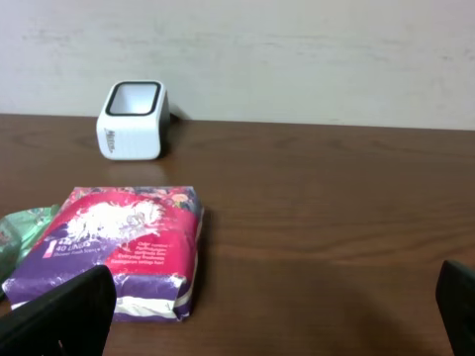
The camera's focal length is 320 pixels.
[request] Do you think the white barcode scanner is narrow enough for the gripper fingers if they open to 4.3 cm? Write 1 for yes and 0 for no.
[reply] 0
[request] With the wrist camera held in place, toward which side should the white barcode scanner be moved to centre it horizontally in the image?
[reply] right
